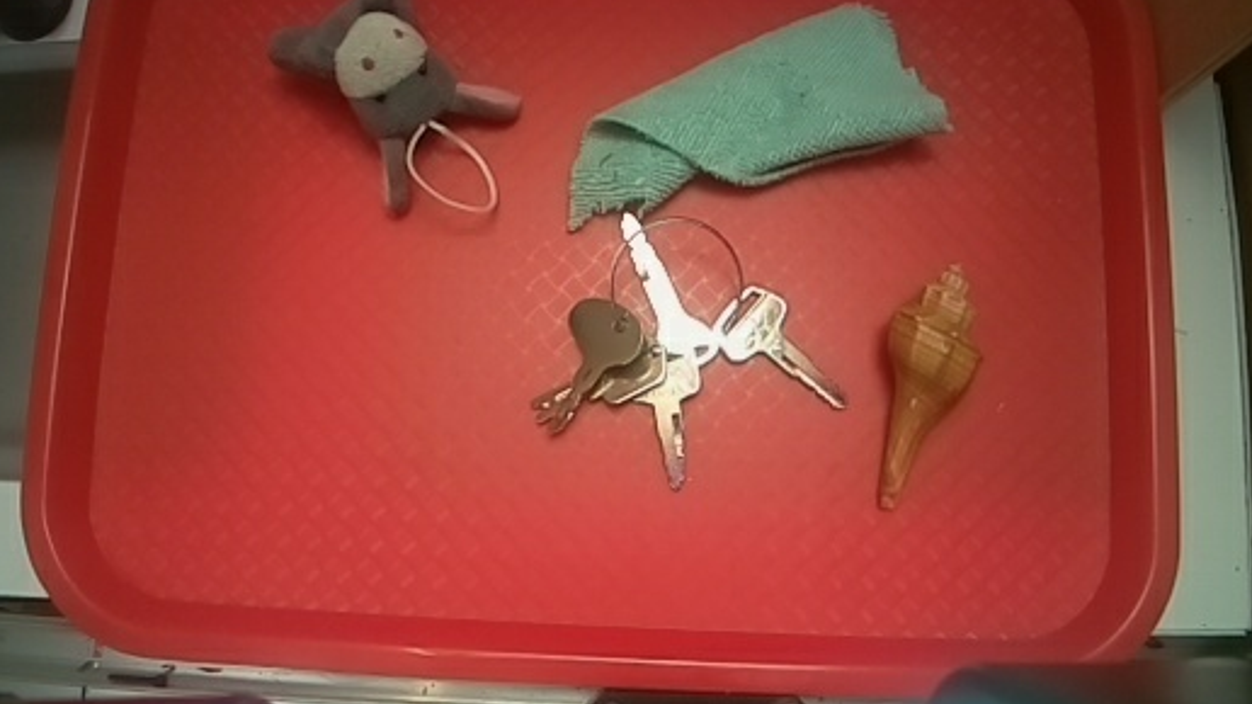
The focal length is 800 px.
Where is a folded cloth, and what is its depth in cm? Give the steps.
Pixel: (765, 110)
Endpoints: (573, 167), (904, 65)
Size in pixels = √((904 − 573)² + (167 − 65)²) = 346 px
Actual size ≈ 13.3 cm
Depth = focal length × actual size ÷ size in pixels = 800 × 13.3 ÷ 346 = 30.8 cm
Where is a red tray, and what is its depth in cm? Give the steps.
Pixel: (294, 511)
Endpoints: (53, 254), (1168, 305)
Size in pixels = √((1168 − 53)² + (305 − 254)²) = 1116 px
Actual size ≈ 42.4 cm
Depth = focal length × actual size ÷ size in pixels = 800 × 42.4 ÷ 1116 = 30.4 cm
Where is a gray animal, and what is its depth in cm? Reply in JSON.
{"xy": [391, 71], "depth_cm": 26.9}
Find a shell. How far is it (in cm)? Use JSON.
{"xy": [923, 384], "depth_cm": 28.7}
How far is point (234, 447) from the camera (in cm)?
30.1
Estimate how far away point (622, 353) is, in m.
0.29
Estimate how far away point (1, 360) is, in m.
0.33
